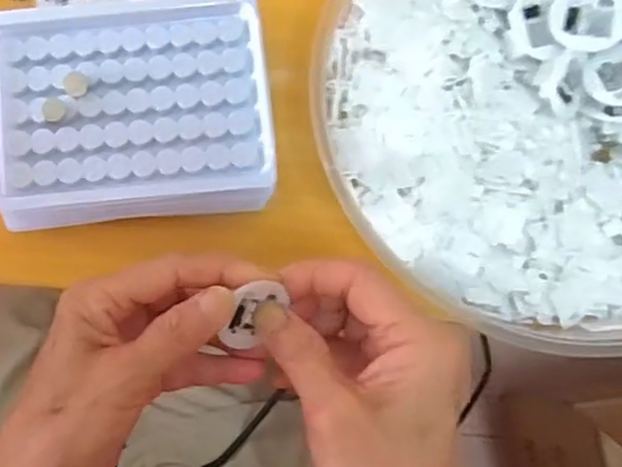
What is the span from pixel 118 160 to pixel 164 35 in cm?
6.6

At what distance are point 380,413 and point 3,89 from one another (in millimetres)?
221

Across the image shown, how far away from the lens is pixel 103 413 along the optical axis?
0.743 feet

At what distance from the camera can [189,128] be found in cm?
30.9

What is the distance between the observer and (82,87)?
29.8cm

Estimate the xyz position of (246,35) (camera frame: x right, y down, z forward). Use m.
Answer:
(-0.034, -0.094, 0.324)

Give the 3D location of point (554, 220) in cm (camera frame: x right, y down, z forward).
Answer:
(10.9, -0.5, 35.6)

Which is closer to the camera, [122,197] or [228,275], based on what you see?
[228,275]

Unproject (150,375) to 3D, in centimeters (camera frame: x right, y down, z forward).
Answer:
(-6.1, 5.4, 23.9)

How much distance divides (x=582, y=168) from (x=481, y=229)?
56 mm

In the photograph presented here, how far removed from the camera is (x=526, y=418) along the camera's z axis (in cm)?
81.1

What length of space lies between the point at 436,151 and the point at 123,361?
0.183 metres

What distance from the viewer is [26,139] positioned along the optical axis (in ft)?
0.952

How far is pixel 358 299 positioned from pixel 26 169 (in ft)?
0.525

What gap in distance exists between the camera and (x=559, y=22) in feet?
1.144

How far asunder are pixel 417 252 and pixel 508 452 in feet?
1.958

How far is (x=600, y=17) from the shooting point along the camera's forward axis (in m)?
0.353

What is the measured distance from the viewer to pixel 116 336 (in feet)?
0.827

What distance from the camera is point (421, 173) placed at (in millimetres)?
338

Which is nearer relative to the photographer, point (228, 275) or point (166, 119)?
point (228, 275)
